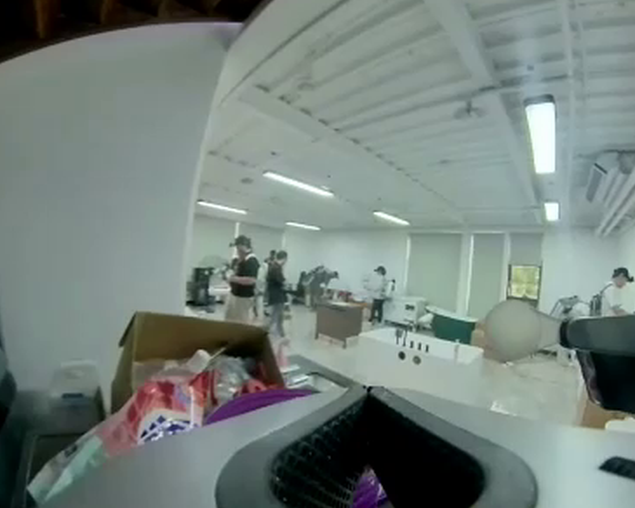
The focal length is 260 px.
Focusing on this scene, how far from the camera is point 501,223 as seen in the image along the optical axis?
13.287 feet

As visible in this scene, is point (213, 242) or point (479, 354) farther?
point (213, 242)

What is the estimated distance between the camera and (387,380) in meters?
2.915

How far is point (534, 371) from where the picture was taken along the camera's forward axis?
3014mm

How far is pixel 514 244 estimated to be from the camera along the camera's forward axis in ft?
13.237

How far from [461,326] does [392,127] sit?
3836mm

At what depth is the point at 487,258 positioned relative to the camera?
4.307 meters

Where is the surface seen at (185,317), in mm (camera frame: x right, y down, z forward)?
(-485, 226, 923)

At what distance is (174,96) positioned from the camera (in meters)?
1.216

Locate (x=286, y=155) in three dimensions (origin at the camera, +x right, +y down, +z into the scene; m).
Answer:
(-0.444, -1.326, 3.489)

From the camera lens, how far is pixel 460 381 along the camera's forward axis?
2284 mm

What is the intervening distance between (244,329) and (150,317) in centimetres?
39.0

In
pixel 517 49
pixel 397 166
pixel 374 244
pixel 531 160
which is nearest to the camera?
pixel 517 49

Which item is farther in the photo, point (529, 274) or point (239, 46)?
point (529, 274)

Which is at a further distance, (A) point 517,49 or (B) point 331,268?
(B) point 331,268

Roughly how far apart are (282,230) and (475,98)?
457.2 cm

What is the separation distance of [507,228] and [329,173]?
339.1cm

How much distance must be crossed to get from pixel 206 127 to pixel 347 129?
1.720 meters

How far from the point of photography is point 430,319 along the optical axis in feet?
16.154

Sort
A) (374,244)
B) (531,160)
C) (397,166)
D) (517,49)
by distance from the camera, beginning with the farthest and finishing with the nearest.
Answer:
(374,244)
(397,166)
(531,160)
(517,49)

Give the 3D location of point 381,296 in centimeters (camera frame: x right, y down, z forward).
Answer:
(122.7, 83.0, 492.3)

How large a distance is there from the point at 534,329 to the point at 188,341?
106.6cm

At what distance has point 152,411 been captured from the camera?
27.3 cm
